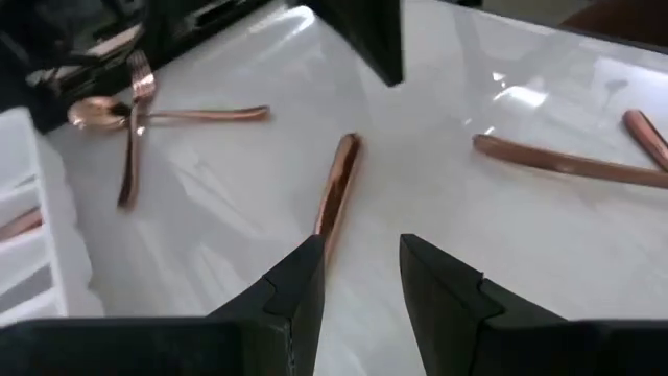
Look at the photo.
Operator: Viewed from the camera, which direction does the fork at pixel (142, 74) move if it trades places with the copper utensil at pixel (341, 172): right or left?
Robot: Right.
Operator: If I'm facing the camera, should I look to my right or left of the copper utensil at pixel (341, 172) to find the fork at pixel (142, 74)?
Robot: Right.
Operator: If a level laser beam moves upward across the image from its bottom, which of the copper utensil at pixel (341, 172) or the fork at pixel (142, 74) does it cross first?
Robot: The copper utensil.
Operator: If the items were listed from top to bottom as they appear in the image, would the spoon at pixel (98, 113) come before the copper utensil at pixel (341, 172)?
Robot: Yes.
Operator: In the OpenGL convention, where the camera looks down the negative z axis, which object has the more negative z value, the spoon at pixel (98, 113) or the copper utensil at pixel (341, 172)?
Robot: The spoon.
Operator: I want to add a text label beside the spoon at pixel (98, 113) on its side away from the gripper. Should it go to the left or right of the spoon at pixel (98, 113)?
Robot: Left.
